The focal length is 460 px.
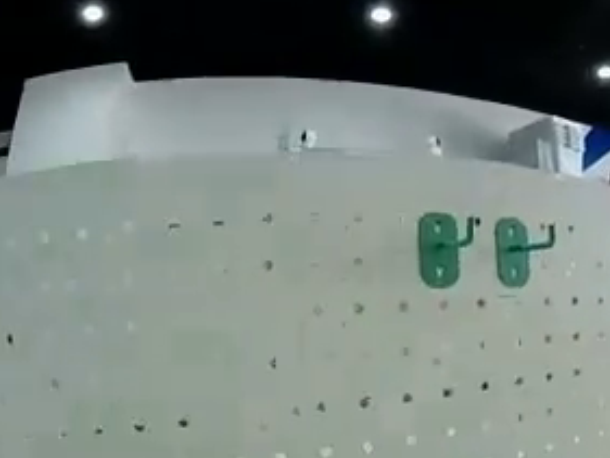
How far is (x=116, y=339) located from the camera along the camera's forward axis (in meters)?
0.230

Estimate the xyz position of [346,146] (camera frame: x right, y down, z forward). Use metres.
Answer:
(0.237, -0.520, 2.884)

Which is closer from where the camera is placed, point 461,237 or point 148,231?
point 148,231

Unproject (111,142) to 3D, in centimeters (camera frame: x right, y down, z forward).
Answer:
(-120.1, -56.9, 260.4)

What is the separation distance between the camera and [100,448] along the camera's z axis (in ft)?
0.714

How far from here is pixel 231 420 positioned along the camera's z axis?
9.07 inches

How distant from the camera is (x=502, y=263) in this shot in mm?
269

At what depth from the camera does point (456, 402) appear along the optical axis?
0.248m

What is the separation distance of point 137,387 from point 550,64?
3404 mm

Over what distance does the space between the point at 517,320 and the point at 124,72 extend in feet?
9.835

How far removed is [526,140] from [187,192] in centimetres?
298.3

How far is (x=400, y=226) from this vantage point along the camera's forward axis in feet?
0.863

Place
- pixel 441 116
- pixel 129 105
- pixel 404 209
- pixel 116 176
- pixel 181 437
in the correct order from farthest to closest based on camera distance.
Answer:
pixel 441 116
pixel 129 105
pixel 404 209
pixel 116 176
pixel 181 437

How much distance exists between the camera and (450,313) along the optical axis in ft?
0.847

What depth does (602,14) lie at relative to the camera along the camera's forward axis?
7.580ft

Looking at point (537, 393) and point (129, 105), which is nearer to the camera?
point (537, 393)

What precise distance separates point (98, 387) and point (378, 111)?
2.940m

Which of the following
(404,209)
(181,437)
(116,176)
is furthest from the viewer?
(404,209)

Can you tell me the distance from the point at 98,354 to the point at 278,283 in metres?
0.108

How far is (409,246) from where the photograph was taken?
0.858 ft

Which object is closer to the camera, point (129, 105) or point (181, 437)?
point (181, 437)

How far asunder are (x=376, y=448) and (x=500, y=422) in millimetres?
84

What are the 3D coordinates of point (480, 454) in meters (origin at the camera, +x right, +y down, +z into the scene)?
(0.105, 0.140, 0.244)
